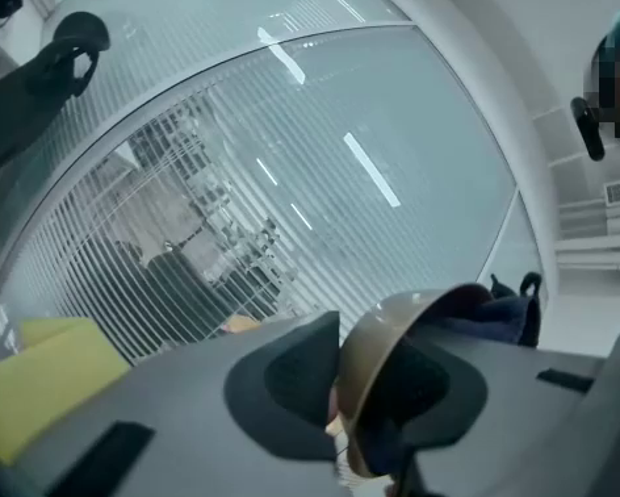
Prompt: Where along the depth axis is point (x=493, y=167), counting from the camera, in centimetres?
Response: 63.7 centimetres.

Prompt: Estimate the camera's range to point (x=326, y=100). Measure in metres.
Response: 0.454 metres.

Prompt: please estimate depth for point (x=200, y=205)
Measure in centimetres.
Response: 41.7 centimetres.

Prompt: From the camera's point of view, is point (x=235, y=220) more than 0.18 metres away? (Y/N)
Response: Y.

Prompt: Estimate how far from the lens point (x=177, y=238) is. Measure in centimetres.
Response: 41.3 centimetres.

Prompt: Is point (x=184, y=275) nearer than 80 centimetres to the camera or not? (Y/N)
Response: Y.

